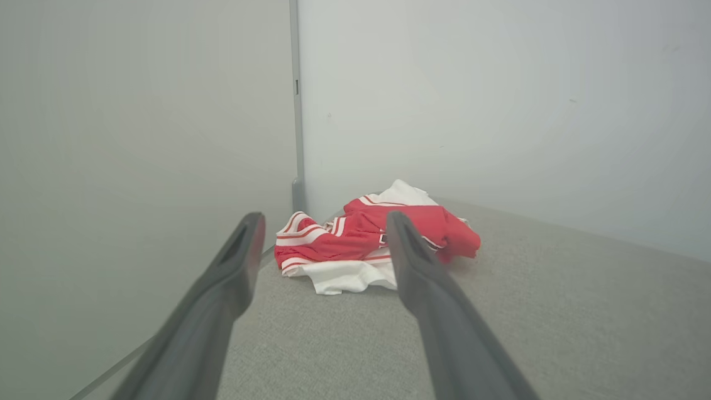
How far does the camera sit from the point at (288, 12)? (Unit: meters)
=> 0.714 m
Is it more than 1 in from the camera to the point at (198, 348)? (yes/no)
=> yes
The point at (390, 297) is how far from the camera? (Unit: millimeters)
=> 320 mm
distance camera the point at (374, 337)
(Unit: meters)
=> 0.277 m
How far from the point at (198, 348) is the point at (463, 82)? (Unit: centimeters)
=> 66.7 cm
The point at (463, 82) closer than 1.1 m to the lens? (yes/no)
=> yes
